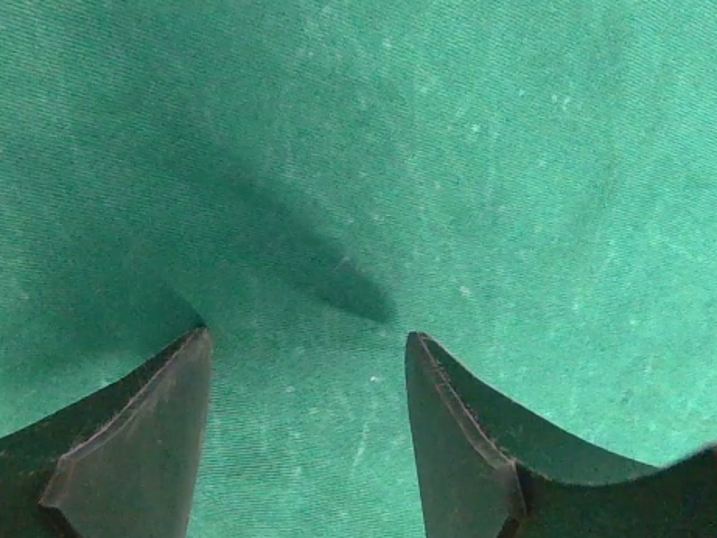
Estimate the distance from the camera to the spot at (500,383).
0.179 meters

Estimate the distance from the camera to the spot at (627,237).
0.168 meters

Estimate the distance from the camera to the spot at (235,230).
0.138 meters

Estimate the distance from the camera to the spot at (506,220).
0.156 meters

